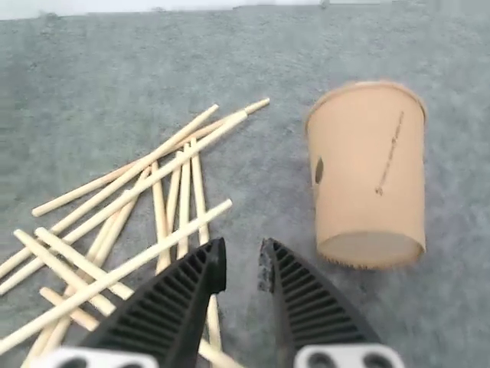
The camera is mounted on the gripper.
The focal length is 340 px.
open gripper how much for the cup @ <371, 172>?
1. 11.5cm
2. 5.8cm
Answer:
2
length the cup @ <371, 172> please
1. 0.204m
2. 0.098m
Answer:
2
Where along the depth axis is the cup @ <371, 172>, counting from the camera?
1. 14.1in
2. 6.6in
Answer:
2
